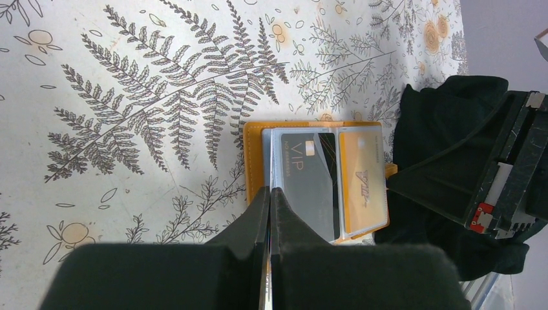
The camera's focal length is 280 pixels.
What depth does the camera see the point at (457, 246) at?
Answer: Around 0.274 m.
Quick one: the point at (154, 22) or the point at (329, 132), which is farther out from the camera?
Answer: The point at (329, 132).
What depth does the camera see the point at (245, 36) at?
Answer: Around 0.188 m.
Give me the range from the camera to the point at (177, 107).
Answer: Around 0.160 m.
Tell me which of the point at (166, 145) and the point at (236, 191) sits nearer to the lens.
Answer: The point at (166, 145).
